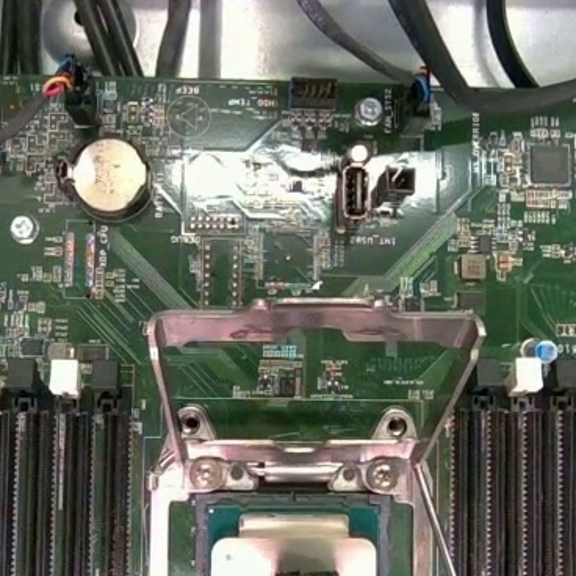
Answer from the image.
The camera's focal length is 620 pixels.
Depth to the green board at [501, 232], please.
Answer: I'd estimate 17.6 centimeters.
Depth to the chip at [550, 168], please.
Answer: I'd estimate 17.7 centimeters.
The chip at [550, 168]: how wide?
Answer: I'd put it at 1.2 centimeters.
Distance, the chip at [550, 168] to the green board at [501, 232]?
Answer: Somewhere around 2.4 centimeters.
